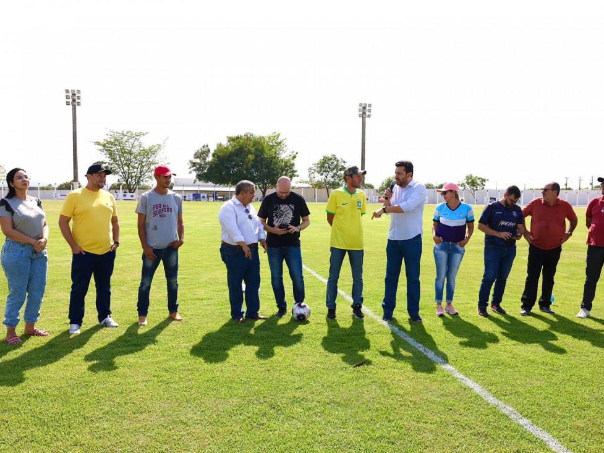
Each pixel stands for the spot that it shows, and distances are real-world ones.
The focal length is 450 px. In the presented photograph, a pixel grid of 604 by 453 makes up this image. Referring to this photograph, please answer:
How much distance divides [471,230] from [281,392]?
3911 millimetres

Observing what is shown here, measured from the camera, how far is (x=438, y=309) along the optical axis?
6.52 meters

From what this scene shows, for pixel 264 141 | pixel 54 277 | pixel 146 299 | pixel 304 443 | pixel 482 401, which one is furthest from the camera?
pixel 264 141

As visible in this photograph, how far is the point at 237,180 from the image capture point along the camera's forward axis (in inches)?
2869

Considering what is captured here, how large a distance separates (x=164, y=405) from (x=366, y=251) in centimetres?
1065

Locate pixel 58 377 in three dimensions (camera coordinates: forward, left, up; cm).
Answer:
(424, 230, -143)

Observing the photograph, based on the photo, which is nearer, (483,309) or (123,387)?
(123,387)

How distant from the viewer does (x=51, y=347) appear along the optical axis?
5046 mm

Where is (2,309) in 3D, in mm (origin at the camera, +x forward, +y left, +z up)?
(6637, 4424, -1226)

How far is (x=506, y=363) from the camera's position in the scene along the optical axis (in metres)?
4.62

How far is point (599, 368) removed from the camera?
4500 mm

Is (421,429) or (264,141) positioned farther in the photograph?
(264,141)

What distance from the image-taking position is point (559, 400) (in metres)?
3.80

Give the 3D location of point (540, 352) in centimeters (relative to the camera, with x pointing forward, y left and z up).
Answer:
(495, -266, -141)

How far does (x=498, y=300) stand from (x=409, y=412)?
12.6ft

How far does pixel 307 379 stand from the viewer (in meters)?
4.20

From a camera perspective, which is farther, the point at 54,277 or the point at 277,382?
the point at 54,277

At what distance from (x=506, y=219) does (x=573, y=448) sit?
396 cm

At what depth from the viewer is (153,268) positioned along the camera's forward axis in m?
5.99

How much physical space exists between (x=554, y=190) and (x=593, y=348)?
2.37 metres

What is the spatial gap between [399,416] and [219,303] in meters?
4.21

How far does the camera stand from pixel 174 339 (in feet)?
17.6

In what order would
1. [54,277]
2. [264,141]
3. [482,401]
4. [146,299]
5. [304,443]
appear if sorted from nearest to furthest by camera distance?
[304,443]
[482,401]
[146,299]
[54,277]
[264,141]
